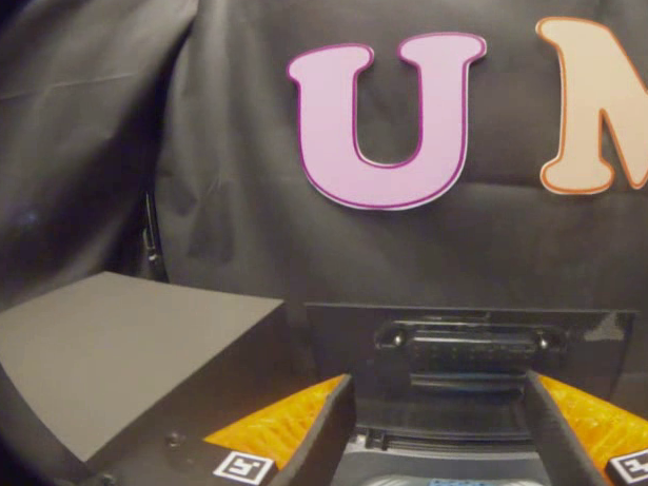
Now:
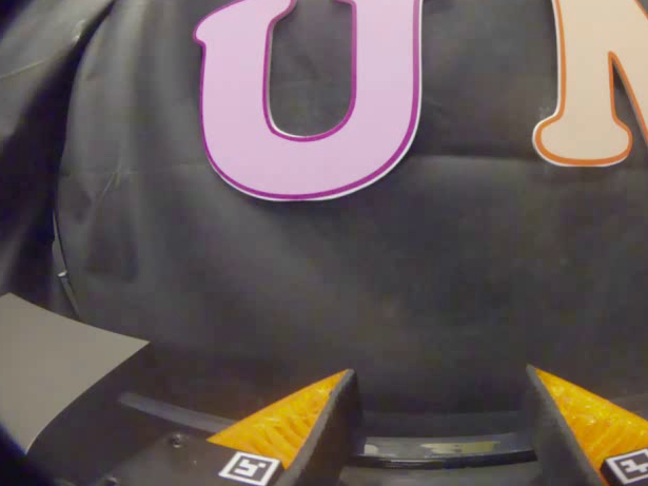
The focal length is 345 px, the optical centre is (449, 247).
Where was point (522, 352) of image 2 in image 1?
[530, 336]
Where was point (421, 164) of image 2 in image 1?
[462, 188]
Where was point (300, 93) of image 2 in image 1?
[380, 132]
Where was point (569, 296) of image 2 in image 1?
[565, 287]
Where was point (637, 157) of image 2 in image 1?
[620, 186]
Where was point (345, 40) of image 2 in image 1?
[413, 96]
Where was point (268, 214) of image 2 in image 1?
[350, 218]
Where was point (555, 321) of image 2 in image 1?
[554, 305]
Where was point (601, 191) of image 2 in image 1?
[591, 211]
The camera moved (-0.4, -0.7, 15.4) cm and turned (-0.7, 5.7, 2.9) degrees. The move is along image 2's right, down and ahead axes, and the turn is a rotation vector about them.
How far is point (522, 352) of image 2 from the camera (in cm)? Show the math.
Match in image 1: (530, 336)
Lens distortion: too large to triangulate
Estimated depth ≈ 38.1 cm
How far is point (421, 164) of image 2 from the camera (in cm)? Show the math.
Match in image 1: (462, 188)
Lens distortion: too large to triangulate
Estimated depth ≈ 31.6 cm
